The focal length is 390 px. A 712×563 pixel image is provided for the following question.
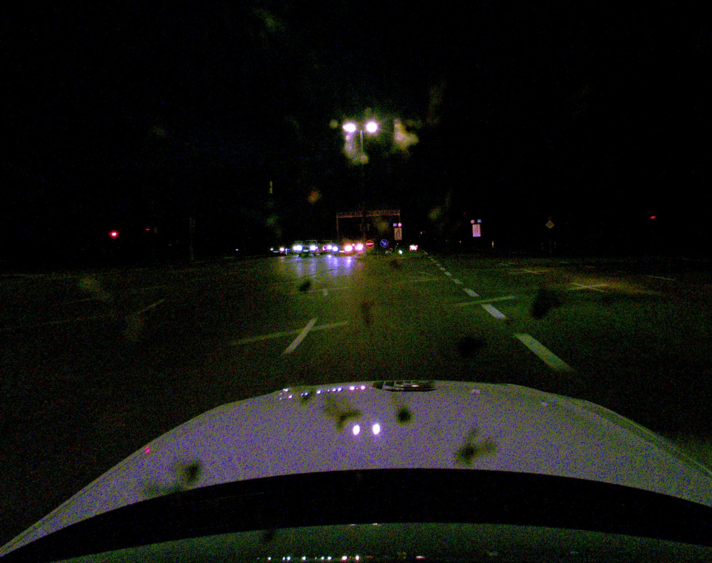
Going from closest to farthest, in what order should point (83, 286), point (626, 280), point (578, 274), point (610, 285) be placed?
point (610, 285) < point (626, 280) < point (578, 274) < point (83, 286)

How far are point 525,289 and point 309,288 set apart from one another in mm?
6760

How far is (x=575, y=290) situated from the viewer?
10.5 m

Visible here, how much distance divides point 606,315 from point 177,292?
12.0 metres

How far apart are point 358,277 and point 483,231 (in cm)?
6172

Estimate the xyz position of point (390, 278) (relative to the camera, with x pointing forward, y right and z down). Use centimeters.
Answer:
(1530, 143, -13)

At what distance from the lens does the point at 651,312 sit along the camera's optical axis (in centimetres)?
721

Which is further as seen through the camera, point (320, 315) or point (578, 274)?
point (578, 274)

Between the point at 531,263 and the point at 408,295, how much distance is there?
47.0 ft

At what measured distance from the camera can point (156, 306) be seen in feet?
33.1

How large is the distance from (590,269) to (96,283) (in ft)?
68.4

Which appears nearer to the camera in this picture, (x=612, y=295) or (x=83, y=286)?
(x=612, y=295)

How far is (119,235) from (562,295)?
4930 cm

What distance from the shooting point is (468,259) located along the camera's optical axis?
2680 cm

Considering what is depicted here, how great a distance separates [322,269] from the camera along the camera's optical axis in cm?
2087

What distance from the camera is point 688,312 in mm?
7001

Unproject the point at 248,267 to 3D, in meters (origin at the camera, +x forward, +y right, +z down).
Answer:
(23.76, -6.27, -0.85)

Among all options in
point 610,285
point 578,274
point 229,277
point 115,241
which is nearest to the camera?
point 610,285

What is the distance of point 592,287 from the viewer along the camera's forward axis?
429 inches

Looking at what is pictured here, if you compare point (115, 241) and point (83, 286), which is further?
point (115, 241)

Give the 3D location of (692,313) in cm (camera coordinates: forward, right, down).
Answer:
(696, 657, 64)

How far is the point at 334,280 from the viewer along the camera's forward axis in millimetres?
15239

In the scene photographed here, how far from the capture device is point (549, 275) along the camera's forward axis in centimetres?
1472
